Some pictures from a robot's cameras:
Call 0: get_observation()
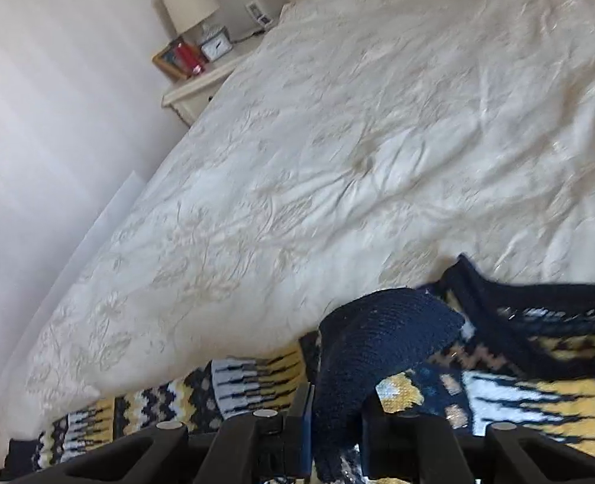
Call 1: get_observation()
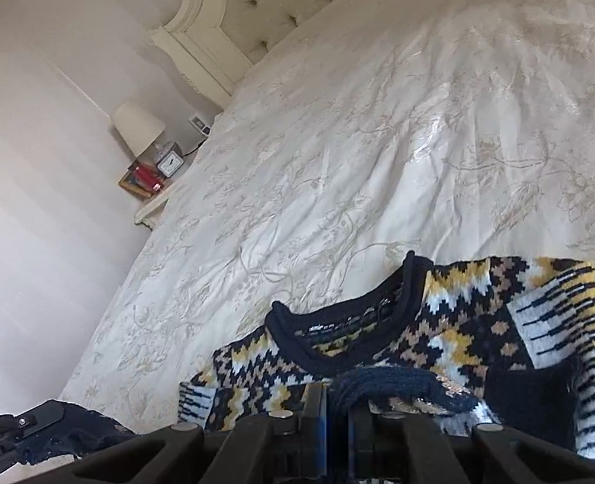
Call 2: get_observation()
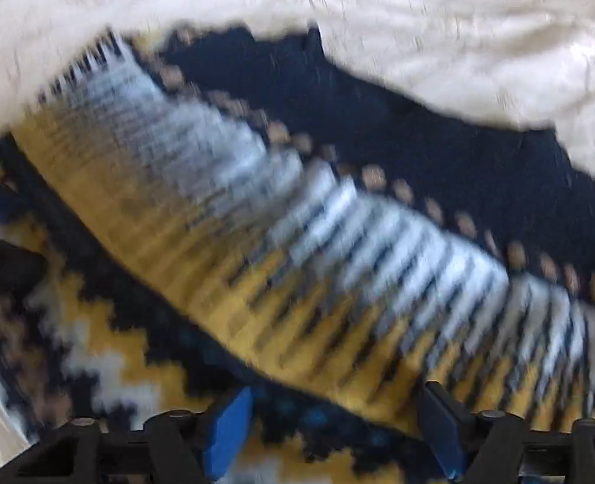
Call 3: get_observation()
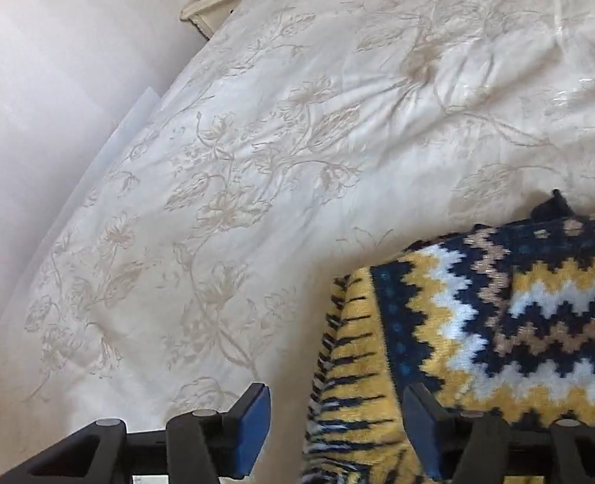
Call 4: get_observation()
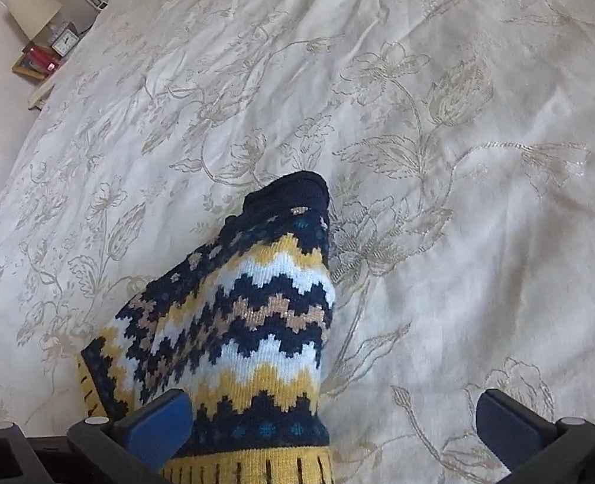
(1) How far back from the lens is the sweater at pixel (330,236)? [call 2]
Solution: 0.18 m
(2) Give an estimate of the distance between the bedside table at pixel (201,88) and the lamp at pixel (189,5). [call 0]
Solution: 0.37 m
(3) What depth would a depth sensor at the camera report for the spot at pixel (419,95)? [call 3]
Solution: 0.37 m
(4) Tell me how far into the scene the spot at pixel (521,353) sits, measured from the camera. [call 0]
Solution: 0.25 m
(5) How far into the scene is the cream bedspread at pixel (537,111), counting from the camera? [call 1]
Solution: 0.41 m
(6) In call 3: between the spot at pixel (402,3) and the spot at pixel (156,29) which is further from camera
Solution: the spot at pixel (156,29)
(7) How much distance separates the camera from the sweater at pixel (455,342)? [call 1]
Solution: 0.29 m
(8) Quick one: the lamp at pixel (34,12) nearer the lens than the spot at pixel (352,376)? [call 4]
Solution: nope
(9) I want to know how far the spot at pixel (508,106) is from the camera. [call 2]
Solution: 0.26 m
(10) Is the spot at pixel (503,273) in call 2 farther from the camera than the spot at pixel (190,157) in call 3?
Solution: nope
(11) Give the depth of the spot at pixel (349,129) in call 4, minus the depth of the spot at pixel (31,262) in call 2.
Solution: 0.11 m
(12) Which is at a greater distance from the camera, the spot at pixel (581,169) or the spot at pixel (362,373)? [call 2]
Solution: the spot at pixel (581,169)
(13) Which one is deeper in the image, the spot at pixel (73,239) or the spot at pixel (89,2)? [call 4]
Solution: the spot at pixel (89,2)
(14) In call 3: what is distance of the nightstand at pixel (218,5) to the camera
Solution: 1.42 m
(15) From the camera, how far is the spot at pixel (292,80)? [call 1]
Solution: 1.21 m
